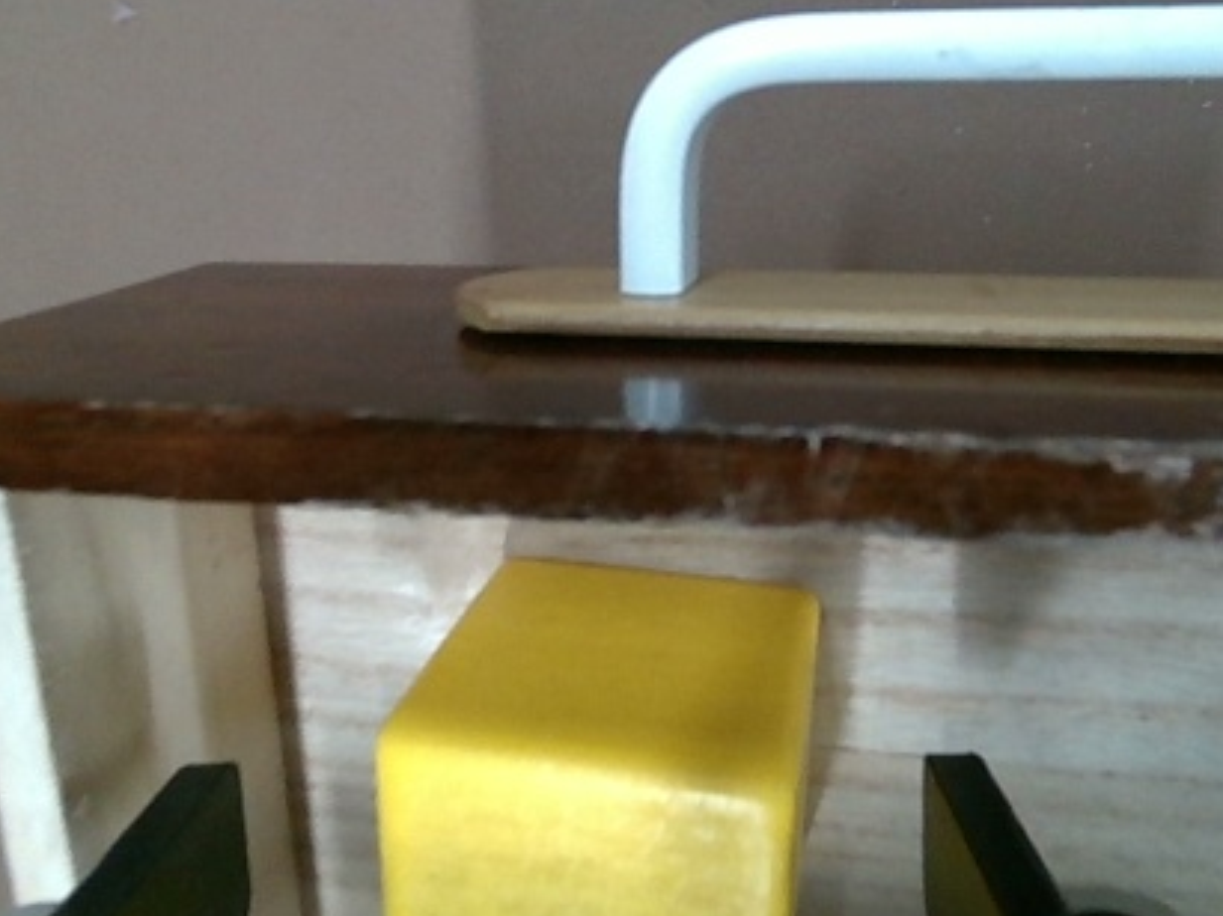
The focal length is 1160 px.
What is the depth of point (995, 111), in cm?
25.1
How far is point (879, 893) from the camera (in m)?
0.183
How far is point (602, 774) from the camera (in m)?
0.126
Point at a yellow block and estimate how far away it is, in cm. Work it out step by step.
Position in the image: (590, 762)
Edges: (380, 804), (798, 839)
Size in the image = √((798 − 380)² + (839 − 804)²) = 419 px
True size ≈ 4.8 cm
Distance = focal length × true size / size in the image = 1160 × 4.8 / 419 = 13.3 cm
